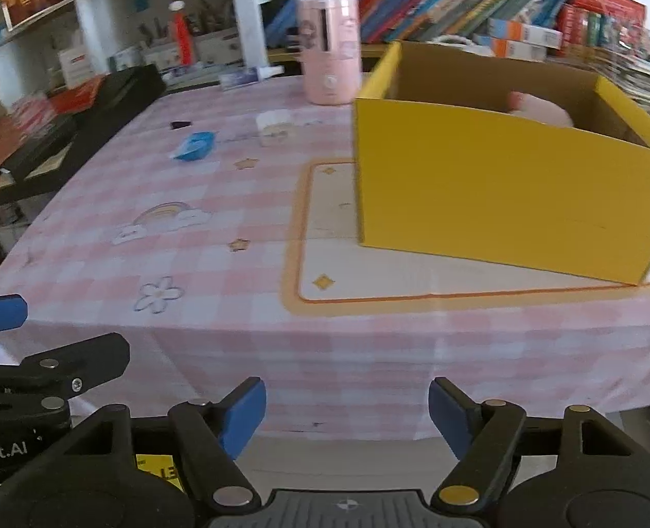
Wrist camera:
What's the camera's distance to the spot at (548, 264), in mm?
258
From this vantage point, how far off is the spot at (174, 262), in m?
0.309
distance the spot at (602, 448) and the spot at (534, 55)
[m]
0.826
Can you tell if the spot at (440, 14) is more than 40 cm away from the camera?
yes
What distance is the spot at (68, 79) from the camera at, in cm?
76.8
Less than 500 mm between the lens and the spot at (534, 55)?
no
